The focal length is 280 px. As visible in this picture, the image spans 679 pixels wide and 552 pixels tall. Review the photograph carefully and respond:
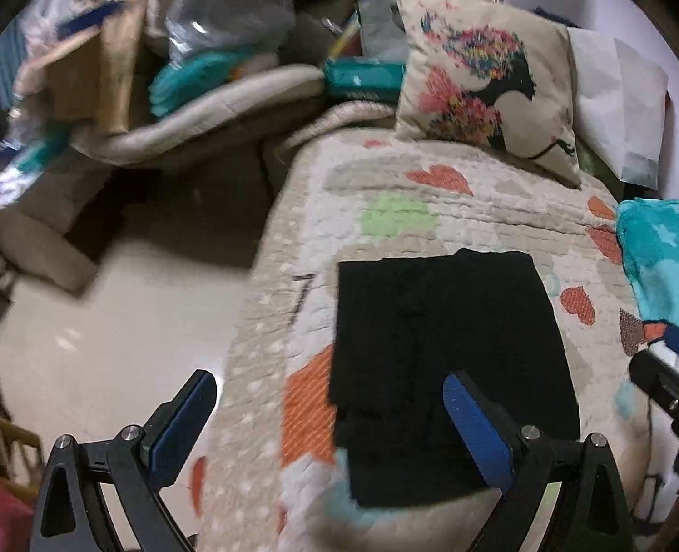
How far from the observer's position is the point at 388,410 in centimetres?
14.9

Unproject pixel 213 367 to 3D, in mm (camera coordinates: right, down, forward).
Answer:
(-286, 207, 565)

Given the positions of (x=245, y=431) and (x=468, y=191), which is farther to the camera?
(x=468, y=191)

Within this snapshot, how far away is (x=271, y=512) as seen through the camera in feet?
0.488

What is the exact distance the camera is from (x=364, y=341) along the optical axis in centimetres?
17.1

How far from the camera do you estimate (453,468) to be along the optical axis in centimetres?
13.4

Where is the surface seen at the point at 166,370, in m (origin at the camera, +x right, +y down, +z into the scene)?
(-0.414, 0.223, 0.547)

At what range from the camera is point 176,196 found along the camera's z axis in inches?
36.93

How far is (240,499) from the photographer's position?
162 millimetres

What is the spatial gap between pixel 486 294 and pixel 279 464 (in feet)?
0.670

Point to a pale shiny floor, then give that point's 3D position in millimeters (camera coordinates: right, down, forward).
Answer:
(118,322), at (-639, 125, 614)

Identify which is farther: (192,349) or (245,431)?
(192,349)

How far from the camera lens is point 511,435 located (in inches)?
2.42

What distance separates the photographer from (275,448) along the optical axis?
0.183m

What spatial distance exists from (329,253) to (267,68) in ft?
1.801

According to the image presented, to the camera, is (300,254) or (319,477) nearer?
(319,477)

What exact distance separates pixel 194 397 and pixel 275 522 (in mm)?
150

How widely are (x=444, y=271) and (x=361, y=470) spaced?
6.09 inches
